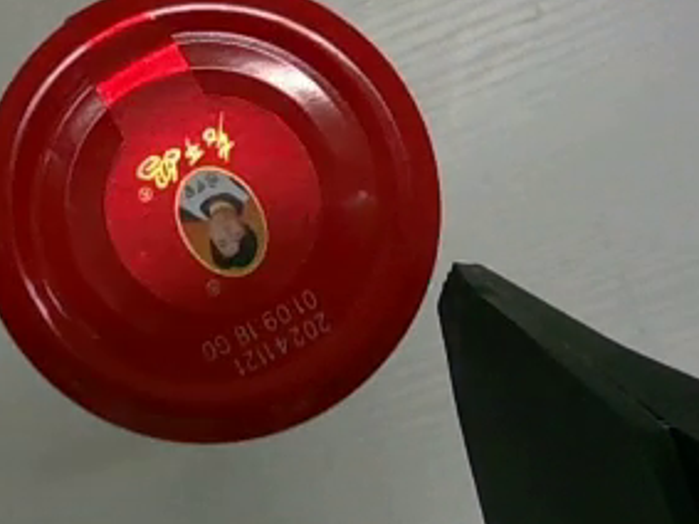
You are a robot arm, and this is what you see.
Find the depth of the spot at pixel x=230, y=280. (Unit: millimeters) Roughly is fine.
133 mm
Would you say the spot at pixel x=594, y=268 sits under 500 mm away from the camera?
Yes
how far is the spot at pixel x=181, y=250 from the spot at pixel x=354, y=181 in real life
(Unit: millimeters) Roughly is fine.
25 mm
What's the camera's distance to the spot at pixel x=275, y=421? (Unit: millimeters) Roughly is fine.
135 mm
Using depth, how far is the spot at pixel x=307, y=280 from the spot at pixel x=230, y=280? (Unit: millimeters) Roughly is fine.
10 mm
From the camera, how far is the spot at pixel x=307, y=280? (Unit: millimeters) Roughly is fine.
134 mm
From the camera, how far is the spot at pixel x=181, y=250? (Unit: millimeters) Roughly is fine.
132 mm
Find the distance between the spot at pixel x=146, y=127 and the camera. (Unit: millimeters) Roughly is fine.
131 mm
